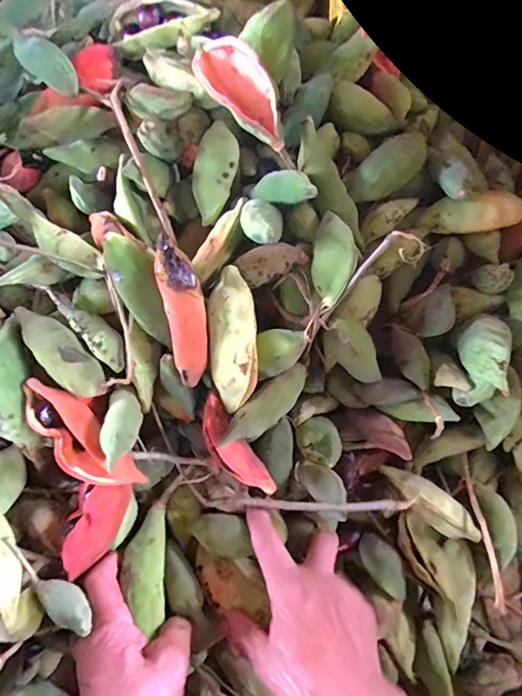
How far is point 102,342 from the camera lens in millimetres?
340

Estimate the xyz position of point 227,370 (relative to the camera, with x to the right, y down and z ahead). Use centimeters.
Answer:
(-2.4, 1.6, 33.1)

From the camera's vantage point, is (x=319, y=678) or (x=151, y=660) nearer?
(x=319, y=678)

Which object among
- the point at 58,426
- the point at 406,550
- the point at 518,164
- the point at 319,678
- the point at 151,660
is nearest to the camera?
the point at 319,678

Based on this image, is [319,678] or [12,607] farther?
[12,607]

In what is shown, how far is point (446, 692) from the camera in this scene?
38.9 centimetres

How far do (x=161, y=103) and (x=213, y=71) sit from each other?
0.046m

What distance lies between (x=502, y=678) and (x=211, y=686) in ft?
0.815

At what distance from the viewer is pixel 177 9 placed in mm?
386

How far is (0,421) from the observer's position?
0.337 metres

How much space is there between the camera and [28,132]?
17.52 inches

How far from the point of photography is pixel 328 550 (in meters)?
0.356

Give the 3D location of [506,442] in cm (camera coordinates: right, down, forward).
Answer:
(23.0, 8.9, 42.8)

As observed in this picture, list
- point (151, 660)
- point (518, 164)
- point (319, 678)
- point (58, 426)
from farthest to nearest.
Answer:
1. point (518, 164)
2. point (58, 426)
3. point (151, 660)
4. point (319, 678)

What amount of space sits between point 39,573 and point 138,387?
0.571 feet

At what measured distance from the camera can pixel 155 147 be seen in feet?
1.205

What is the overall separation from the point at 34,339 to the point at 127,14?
294 mm

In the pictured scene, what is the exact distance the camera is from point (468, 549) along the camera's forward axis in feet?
1.324

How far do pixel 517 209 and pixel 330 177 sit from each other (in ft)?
0.548

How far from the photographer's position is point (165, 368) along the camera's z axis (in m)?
0.347

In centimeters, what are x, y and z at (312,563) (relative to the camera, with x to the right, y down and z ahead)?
(3.9, 16.3, 34.5)

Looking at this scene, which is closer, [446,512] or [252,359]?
[252,359]

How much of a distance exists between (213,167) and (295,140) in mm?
72
